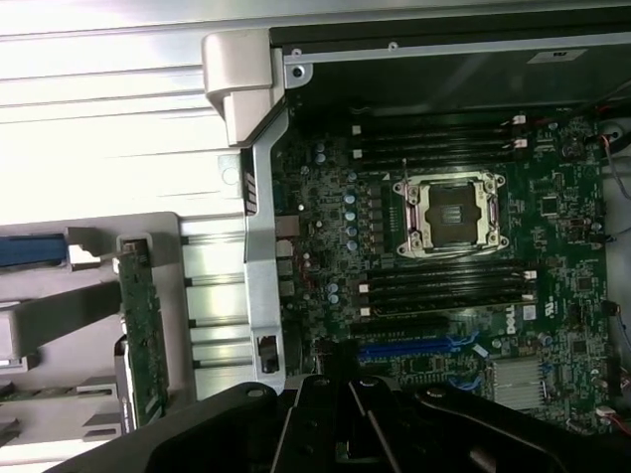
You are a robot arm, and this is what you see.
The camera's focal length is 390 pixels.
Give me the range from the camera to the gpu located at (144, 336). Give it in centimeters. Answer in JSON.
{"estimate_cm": 31.3}
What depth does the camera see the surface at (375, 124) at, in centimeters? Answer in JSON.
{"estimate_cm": 34.7}
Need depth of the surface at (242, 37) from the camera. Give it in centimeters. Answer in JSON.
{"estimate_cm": 20.0}
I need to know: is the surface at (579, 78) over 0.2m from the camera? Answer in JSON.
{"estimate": true}
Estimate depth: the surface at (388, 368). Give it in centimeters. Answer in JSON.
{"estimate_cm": 35.8}
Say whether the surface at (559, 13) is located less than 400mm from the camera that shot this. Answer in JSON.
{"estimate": true}
